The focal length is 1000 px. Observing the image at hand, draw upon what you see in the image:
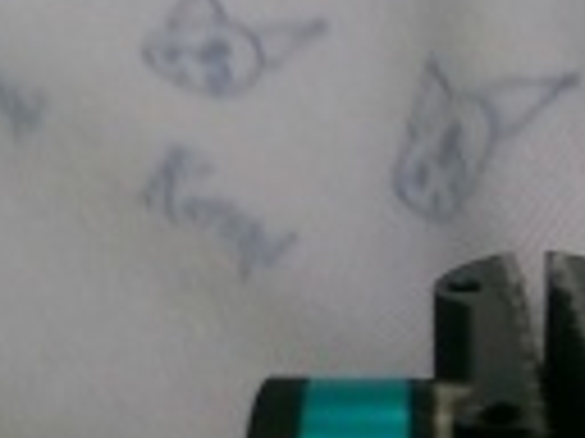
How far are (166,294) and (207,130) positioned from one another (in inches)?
1.19

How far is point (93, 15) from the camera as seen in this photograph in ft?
0.543

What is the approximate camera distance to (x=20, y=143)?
149 mm

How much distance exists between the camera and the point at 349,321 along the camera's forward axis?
0.118m

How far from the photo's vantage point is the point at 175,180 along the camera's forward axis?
0.457ft

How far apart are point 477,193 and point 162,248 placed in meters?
0.041

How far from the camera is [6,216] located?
139 mm

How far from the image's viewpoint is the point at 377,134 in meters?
0.139

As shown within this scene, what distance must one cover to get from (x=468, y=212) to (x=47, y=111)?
65mm

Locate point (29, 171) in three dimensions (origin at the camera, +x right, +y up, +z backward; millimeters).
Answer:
(-36, 6, -145)

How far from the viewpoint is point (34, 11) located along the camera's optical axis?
0.550ft

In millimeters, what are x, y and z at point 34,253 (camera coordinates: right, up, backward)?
(-33, -5, -133)

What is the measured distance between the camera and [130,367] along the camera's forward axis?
0.385ft

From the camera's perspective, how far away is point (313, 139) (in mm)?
141

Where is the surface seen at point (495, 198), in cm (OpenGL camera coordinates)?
(2.6, 0.3, -12.4)
